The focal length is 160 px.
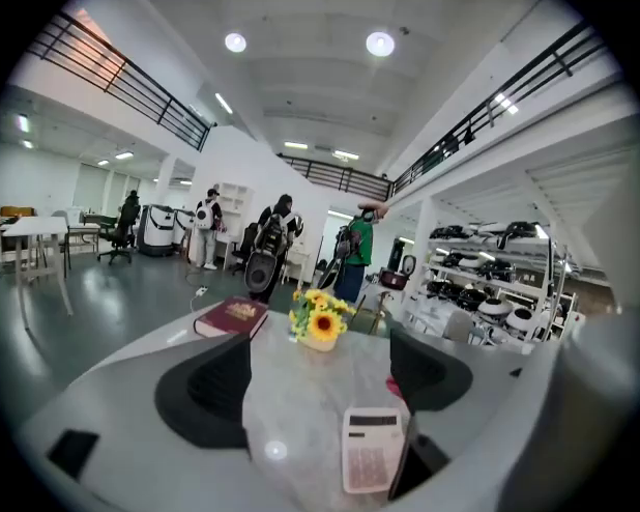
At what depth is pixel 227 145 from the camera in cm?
297.0

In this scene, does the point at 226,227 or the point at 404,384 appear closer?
the point at 404,384

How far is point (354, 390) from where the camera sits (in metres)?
0.316

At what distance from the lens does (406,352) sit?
65 mm

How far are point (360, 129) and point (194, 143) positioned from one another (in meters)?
5.176

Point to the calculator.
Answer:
(373, 451)

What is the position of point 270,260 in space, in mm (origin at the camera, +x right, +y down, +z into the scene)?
(-565, 53, 1745)

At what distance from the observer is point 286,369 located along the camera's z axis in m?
0.345

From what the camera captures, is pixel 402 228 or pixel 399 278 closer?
pixel 399 278

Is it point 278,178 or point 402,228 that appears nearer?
point 278,178

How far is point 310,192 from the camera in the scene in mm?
3330

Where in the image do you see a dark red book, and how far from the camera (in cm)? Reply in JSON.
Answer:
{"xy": [231, 318], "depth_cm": 41.6}

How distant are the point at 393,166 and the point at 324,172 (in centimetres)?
251.3

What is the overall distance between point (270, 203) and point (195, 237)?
6.013 ft

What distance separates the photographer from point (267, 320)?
54.8cm

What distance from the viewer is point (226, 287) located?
7.305 feet

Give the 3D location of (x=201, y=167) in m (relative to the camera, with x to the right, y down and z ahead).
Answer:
(-2.908, -2.186, 2.993)

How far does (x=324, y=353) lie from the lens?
0.445 meters

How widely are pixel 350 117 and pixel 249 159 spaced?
3.638 m
